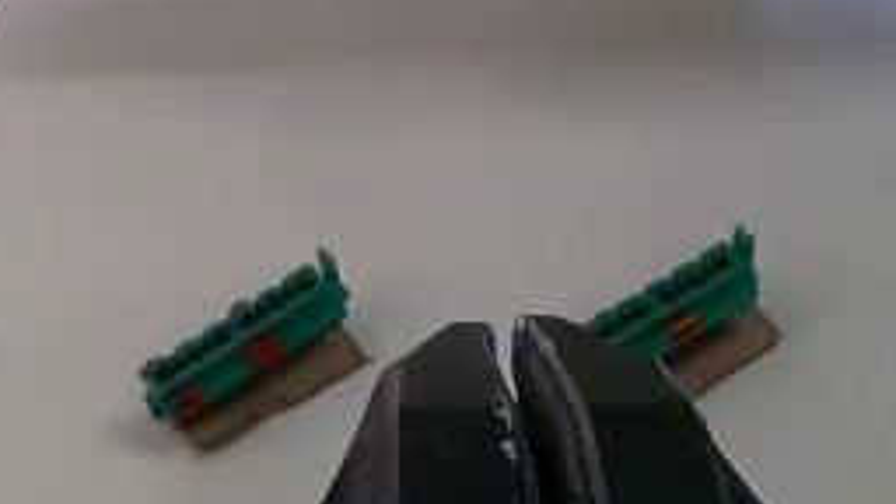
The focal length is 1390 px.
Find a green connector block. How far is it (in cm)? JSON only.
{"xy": [274, 323], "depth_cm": 29.0}
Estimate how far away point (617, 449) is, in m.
0.074
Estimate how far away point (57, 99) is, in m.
0.377
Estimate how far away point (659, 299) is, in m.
0.281
